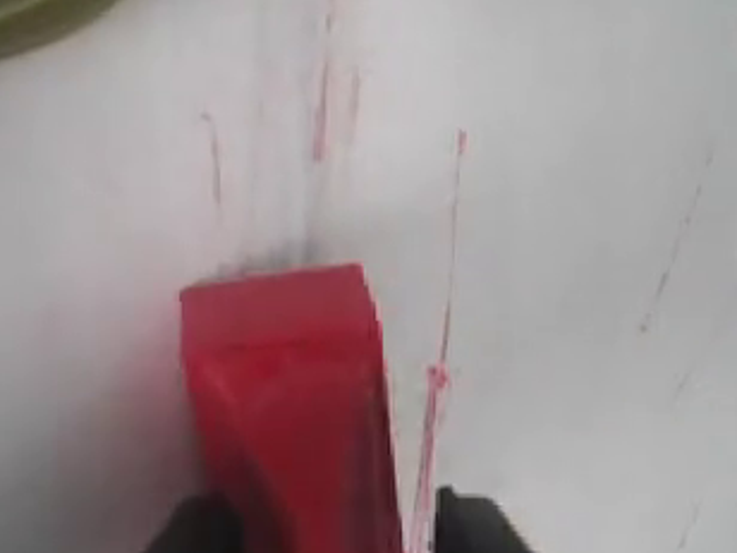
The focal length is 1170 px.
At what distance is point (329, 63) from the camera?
0.15 meters

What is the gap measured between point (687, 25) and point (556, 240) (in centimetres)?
5.2

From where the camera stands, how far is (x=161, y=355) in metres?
0.14

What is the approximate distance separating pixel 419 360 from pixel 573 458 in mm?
55

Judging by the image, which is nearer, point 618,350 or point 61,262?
point 61,262

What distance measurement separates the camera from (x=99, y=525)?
13.3cm

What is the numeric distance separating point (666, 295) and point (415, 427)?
0.254ft

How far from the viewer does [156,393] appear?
5.36 inches

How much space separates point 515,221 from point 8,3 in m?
0.10

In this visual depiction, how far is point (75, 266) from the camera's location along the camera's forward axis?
125 millimetres

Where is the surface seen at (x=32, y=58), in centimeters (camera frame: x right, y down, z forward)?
(-3.4, -2.2, 11.6)

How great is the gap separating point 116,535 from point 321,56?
0.207 feet

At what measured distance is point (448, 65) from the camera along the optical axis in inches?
6.55

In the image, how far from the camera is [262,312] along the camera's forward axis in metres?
0.12

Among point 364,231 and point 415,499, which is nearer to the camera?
point 364,231

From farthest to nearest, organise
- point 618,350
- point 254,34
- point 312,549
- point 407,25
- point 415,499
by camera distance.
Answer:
point 618,350 > point 415,499 > point 407,25 > point 254,34 > point 312,549

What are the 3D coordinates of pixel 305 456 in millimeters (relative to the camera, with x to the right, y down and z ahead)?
(-6, 17, 112)

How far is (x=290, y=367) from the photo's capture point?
11.3 cm

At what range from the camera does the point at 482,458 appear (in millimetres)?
193

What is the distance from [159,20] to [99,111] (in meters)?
0.01

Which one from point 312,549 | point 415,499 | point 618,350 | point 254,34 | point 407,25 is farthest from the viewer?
point 618,350

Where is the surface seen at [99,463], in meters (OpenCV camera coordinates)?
(-0.030, 0.021, 0.132)
